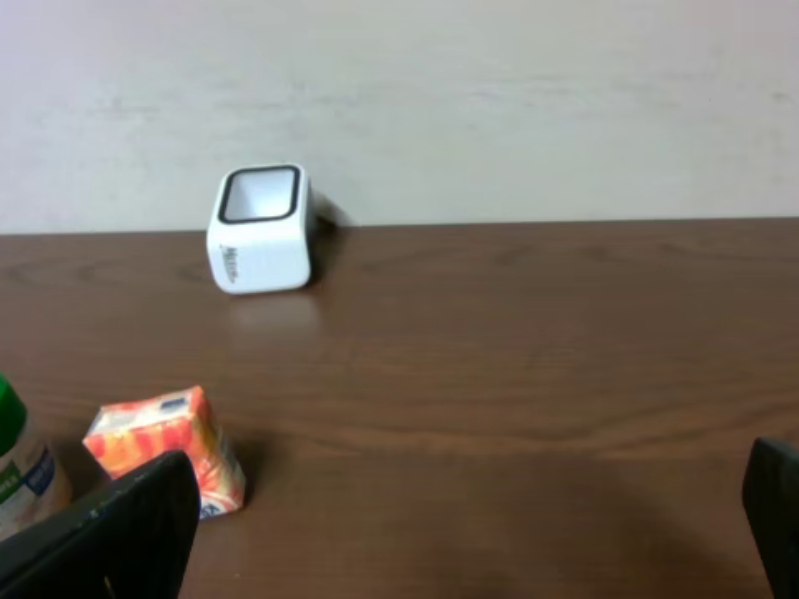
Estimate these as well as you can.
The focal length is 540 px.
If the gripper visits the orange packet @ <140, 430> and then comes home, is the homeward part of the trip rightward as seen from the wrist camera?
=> Yes
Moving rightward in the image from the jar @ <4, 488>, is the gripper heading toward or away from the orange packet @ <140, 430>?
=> Toward
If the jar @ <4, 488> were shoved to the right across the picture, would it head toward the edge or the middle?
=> The middle
